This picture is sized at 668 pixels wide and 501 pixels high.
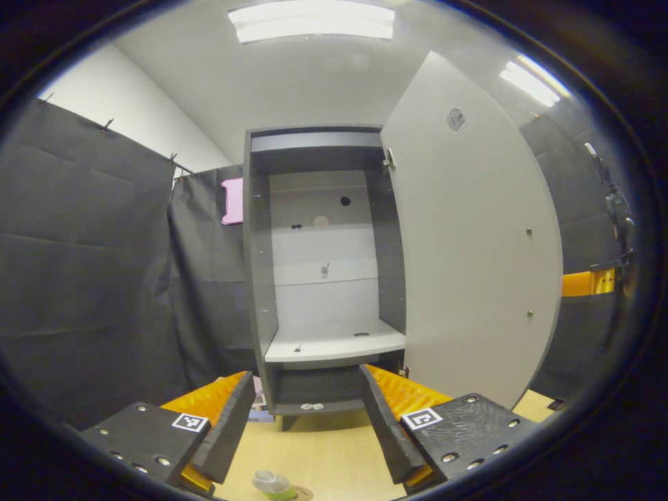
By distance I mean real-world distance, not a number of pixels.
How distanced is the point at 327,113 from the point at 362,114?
41.8 centimetres

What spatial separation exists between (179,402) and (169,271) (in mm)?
1206

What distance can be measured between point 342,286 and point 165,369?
1.010 meters

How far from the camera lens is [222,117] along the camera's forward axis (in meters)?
1.893

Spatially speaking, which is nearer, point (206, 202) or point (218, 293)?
point (218, 293)

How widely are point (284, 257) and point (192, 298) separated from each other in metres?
0.657

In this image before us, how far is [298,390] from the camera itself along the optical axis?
56.8 centimetres

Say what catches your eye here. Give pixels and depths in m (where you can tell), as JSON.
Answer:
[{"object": "wooden tabletop", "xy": [334, 452]}, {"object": "round coaster", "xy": [303, 492]}, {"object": "grey cabinet", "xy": [326, 277], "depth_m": 0.767}, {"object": "small clear bottle", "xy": [273, 485]}]

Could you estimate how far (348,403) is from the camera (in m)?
0.485

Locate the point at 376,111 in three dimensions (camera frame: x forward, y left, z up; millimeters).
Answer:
(2092, -568, 1813)

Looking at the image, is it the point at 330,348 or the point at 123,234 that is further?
the point at 123,234

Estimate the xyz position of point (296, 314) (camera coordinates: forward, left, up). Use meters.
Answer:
(0.740, 0.128, -0.257)

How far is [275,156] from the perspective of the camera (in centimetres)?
57.3

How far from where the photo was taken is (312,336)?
2.020ft

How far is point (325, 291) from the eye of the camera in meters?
0.762

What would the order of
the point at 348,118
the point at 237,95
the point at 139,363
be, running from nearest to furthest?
1. the point at 139,363
2. the point at 237,95
3. the point at 348,118

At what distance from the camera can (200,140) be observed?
1.923 meters

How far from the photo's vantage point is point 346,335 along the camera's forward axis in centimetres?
61.7
